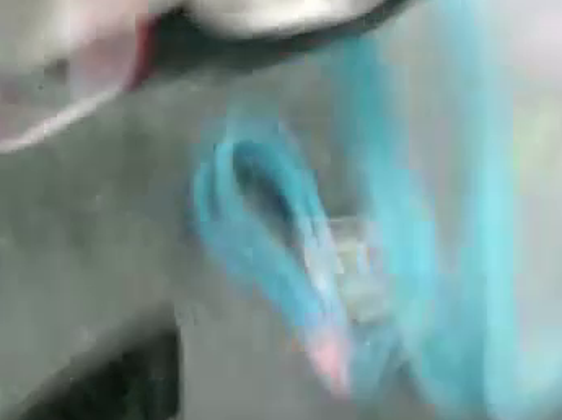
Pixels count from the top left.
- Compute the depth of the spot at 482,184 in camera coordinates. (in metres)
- The camera is 0.289 m from the spot at 482,184.
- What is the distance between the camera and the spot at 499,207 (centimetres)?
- Maybe 29.1 cm.
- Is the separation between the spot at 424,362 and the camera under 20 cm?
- No
